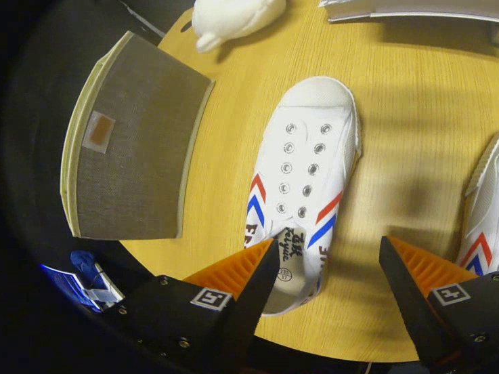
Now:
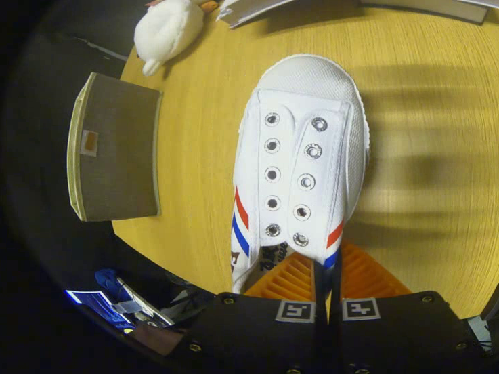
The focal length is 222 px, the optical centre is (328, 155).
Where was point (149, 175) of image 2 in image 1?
[175, 184]
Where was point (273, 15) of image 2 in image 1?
[392, 23]
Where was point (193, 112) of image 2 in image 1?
[261, 117]
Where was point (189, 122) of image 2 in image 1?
[252, 129]
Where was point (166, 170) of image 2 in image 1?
[202, 183]
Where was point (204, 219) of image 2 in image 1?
hidden
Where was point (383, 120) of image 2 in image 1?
out of view
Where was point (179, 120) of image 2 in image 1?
[236, 122]
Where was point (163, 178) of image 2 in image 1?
[194, 192]
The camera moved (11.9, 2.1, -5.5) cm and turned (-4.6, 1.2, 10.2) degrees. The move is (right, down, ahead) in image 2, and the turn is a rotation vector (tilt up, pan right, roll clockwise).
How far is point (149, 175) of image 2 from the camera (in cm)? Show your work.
Same point in image 1: (175, 184)
Lens distortion: too large to triangulate
Depth ≈ 30.2 cm
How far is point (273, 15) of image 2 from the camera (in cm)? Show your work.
Same point in image 1: (392, 23)
Lens distortion: too large to triangulate
Depth ≈ 25.8 cm
